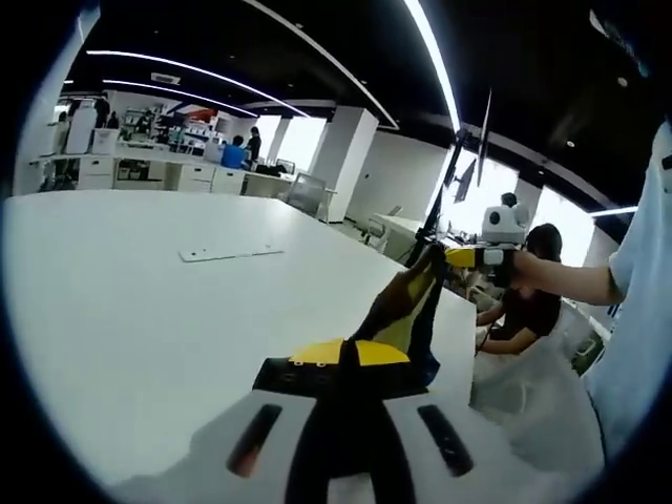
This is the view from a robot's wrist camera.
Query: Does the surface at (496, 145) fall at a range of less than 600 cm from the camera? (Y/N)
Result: Y
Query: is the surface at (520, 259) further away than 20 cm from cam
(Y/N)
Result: Y
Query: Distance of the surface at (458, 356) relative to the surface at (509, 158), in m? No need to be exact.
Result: Around 4.88 m.
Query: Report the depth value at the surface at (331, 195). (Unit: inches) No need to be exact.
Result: Somewhere near 161 in.
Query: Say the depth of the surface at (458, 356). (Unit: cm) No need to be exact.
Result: Around 39 cm.
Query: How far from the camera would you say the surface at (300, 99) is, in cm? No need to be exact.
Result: The camera is 436 cm from the surface at (300, 99).
